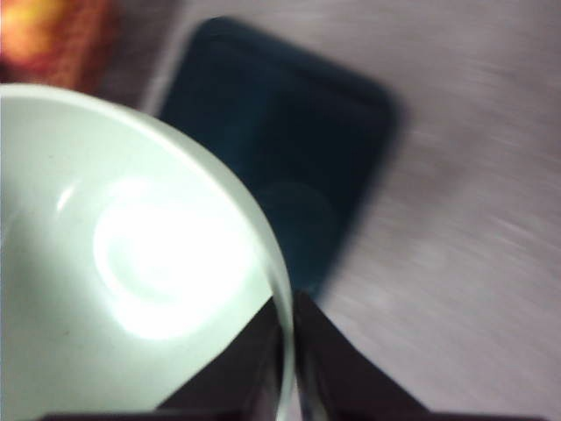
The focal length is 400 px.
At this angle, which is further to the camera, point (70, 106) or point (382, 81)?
point (382, 81)

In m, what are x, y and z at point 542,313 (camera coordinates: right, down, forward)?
(0.160, 0.065, 0.250)

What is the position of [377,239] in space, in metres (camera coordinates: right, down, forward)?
(0.060, 0.020, 0.265)

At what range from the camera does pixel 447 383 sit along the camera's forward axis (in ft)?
0.850

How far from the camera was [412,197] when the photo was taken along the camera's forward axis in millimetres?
262

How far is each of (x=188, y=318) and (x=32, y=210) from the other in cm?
7.3

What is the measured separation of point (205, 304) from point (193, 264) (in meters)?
0.018

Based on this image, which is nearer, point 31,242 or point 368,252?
point 31,242

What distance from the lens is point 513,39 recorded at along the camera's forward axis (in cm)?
25.2

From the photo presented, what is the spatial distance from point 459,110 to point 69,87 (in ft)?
0.865

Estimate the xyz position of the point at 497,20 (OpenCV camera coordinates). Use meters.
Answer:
(0.134, -0.121, 0.254)

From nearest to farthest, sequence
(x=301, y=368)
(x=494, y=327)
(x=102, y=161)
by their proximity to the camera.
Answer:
(x=301, y=368), (x=102, y=161), (x=494, y=327)

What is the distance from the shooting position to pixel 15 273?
15.7 centimetres

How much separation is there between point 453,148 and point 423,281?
0.088 meters

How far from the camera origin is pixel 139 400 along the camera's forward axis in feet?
0.511

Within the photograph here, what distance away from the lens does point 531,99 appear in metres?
0.251

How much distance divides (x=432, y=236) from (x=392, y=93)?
0.319 ft

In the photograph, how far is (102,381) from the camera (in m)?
0.159

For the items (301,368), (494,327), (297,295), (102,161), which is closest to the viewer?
(301,368)

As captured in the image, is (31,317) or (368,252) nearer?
(31,317)

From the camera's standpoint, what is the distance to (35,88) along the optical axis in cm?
11.1

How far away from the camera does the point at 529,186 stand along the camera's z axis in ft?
0.823

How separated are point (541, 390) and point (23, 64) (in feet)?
1.260
